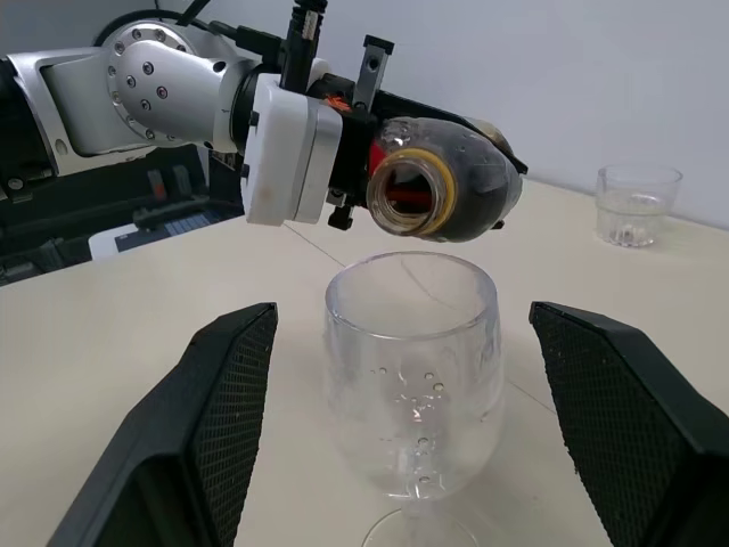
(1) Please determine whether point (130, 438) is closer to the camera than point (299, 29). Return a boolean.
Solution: true
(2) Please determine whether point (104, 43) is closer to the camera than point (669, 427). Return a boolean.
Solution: false
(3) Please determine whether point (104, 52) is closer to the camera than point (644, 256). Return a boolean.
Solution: true
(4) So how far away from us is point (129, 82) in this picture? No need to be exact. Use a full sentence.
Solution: Point (129, 82) appears at a camera distance of 0.24 m.
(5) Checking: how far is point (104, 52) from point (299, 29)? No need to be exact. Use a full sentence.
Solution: distance from point (104, 52) to point (299, 29) is roughly 0.13 m
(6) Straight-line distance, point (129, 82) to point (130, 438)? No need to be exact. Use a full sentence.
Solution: Between point (129, 82) and point (130, 438), the distance is 0.24 m.
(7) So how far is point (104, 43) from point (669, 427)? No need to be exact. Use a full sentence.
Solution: A straight line from point (104, 43) to point (669, 427) would be 0.30 m long.
